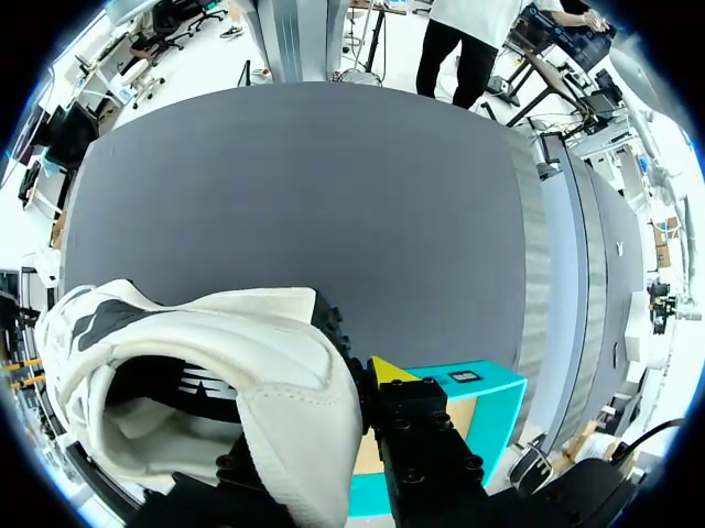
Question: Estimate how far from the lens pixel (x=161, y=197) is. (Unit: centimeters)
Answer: about 39.1 cm

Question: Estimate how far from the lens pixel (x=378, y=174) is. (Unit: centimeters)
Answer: about 43.8 cm

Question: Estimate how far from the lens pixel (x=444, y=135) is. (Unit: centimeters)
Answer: about 46.3 cm

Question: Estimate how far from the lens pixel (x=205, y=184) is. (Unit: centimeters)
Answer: about 40.4 cm

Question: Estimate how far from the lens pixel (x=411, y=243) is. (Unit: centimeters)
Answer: about 43.3 cm

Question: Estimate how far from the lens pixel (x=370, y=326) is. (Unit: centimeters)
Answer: about 41.5 cm

